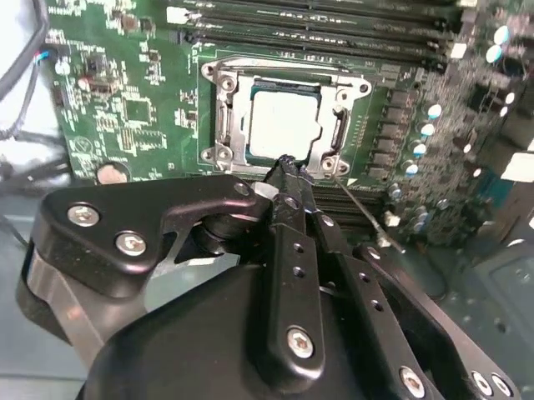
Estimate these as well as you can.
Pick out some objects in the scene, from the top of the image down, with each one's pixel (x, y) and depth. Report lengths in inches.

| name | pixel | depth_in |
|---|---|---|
| black cable | [25, 58] | 6.5 |
| black RAM slot | [430, 63] | 7.3 |
| green motherboard | [396, 101] | 7.8 |
| black cable | [47, 140] | 9.3 |
| black cable | [49, 170] | 9.6 |
| black cable | [421, 248] | 10.3 |

